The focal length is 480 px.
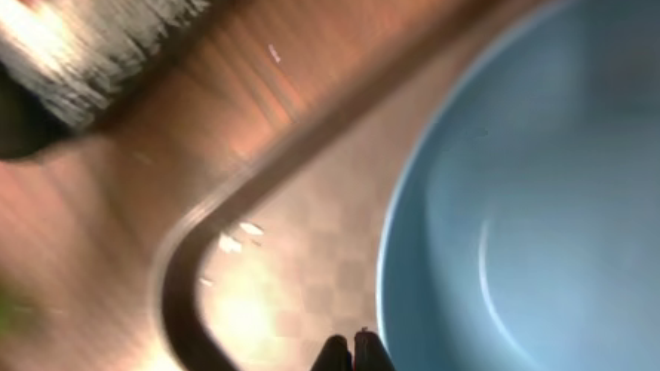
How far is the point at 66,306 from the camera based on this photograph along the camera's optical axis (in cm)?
21.7

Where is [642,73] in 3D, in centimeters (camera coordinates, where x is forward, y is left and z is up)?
(18.0, -11.9, 4.3)

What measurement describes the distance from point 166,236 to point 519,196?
0.490ft

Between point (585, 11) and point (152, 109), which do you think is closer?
point (585, 11)

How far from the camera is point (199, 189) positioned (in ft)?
0.672

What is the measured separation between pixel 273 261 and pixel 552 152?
12.3 cm

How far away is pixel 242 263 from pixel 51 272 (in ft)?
0.287

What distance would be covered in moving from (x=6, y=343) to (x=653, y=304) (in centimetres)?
28.7

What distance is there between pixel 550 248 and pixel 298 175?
10.8 centimetres

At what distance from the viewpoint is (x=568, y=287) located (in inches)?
7.73

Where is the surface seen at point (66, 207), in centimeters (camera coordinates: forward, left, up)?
(21.1, 11.5, -0.9)

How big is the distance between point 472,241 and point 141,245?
0.463ft

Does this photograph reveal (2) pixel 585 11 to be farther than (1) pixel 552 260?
No

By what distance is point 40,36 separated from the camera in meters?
0.198

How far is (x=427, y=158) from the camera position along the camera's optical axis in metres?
0.189

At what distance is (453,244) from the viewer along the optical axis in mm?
196

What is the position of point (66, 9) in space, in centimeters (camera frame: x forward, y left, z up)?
(19.6, 10.5, 7.0)

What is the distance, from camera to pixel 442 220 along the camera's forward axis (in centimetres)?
19.4

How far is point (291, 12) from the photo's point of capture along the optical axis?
193 mm

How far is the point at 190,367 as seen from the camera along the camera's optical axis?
0.216 m

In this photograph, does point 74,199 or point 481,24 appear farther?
point 74,199
